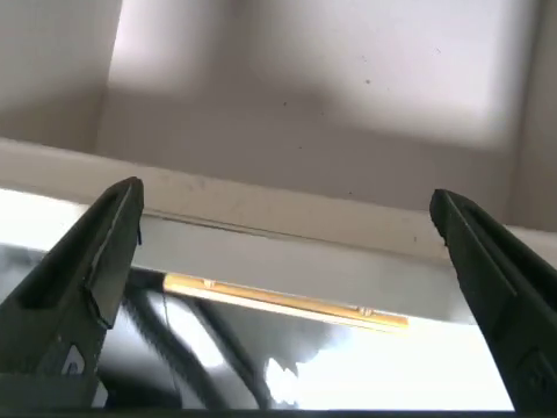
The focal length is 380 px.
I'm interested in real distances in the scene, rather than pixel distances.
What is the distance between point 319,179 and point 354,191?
29 millimetres

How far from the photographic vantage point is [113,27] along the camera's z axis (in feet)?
0.962

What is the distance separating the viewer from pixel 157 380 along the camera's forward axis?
0.295 m

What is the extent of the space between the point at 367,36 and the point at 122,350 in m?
0.311

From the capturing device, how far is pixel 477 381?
11.37 inches

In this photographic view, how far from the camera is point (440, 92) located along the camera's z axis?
0.979 ft

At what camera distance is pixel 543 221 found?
10.14 inches

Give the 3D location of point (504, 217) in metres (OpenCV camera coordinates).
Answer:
(0.171, 0.007, 0.295)

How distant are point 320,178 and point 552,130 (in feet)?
0.528

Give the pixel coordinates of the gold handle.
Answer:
(288, 302)

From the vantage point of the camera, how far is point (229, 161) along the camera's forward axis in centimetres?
30.1

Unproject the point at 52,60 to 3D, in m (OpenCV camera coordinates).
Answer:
(-0.145, -0.095, 0.237)

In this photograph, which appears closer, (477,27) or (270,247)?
(270,247)

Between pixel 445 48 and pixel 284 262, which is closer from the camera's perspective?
pixel 284 262

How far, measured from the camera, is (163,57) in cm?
30.1

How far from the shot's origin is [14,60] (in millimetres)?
207

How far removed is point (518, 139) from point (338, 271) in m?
0.243
